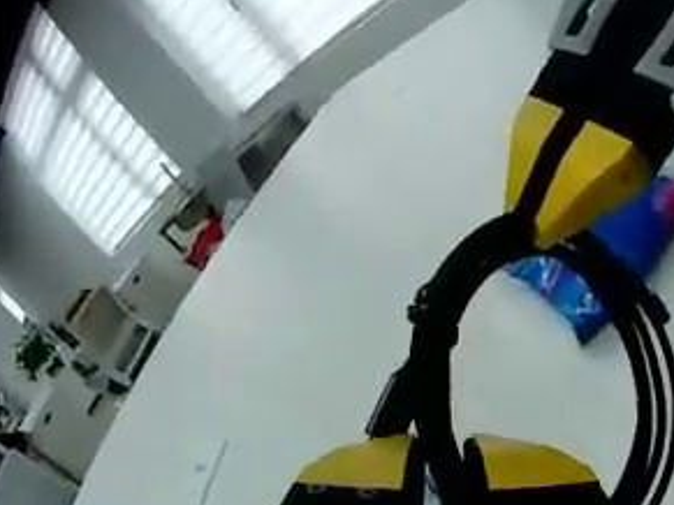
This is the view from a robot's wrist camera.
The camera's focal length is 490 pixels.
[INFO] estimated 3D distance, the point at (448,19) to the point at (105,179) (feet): 11
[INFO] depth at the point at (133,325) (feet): 10
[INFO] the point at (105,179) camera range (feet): 13
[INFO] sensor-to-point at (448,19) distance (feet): 5
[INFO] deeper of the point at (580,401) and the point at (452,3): point at (452,3)
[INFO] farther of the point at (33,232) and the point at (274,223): point at (33,232)
